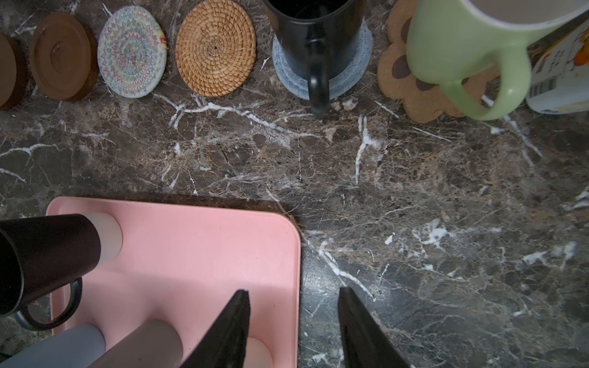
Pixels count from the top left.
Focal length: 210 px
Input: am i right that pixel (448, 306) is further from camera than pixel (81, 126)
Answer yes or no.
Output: No.
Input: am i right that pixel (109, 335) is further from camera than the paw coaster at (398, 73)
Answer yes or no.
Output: Yes.
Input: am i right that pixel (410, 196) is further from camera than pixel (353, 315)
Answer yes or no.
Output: Yes.
